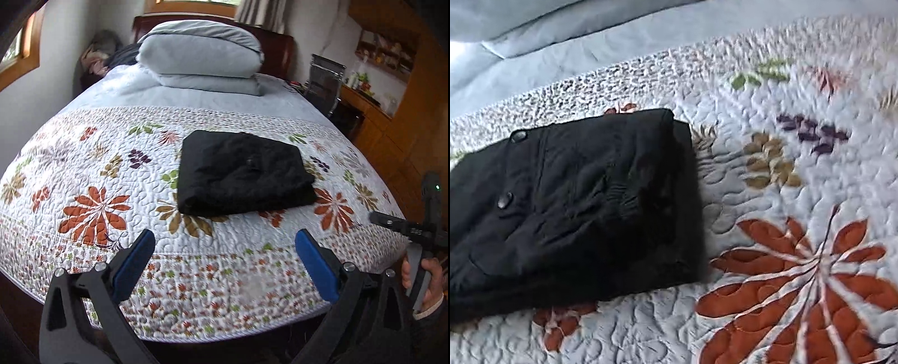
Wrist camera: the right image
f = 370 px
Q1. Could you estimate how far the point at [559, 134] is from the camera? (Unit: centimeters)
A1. Roughly 36.9 cm from the viewpoint.

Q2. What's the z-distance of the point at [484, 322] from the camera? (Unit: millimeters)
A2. About 310 mm.

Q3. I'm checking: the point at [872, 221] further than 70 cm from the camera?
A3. No.

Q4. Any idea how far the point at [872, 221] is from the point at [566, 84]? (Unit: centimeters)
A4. They're about 62.6 cm apart.

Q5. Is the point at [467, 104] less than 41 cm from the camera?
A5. No.

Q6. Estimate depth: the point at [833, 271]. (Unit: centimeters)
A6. The depth is 27.0 cm.

